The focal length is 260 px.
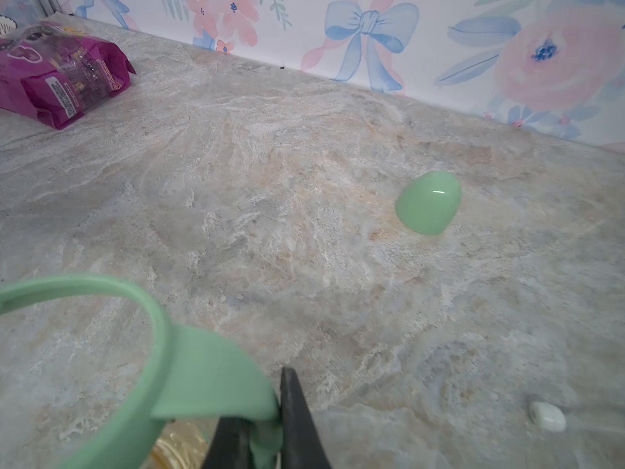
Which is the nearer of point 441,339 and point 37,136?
point 441,339

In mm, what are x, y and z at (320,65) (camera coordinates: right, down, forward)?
(11, -297, 502)

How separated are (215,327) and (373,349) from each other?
0.141 metres

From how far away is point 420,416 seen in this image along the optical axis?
22.1cm

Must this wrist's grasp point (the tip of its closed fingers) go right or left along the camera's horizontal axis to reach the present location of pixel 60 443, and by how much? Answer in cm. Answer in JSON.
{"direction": "left", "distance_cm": 16.2}

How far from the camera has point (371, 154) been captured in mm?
390

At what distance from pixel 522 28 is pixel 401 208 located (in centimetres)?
32.2

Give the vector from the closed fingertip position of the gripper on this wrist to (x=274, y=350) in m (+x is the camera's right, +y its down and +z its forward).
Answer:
(-0.020, 0.042, 0.129)

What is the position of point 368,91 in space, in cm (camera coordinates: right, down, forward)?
(9.6, -23.6, 48.5)

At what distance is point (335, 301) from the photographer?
25.8cm

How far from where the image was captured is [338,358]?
23.1 centimetres

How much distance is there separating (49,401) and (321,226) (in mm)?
275

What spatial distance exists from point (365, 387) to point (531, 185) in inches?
14.14

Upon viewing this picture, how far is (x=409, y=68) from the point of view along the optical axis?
48.0 centimetres

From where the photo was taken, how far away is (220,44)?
0.511m

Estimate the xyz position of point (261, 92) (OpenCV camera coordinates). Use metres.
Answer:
(-0.089, -0.223, 0.433)

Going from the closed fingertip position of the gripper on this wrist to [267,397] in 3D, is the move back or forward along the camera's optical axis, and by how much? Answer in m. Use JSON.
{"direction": "back", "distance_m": 0.026}

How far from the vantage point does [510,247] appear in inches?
13.20

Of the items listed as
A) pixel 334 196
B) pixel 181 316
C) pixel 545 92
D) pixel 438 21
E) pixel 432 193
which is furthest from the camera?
pixel 545 92

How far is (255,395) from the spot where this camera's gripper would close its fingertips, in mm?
30

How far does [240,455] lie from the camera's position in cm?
5.8

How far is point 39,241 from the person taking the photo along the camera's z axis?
0.229m

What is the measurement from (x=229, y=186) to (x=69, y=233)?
6.90 inches

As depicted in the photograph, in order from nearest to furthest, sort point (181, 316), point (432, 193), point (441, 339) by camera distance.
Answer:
point (181, 316) < point (441, 339) < point (432, 193)

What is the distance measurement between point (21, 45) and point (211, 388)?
1.588 ft

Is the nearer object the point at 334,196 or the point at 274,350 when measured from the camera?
the point at 274,350

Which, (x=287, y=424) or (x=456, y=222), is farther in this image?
(x=456, y=222)
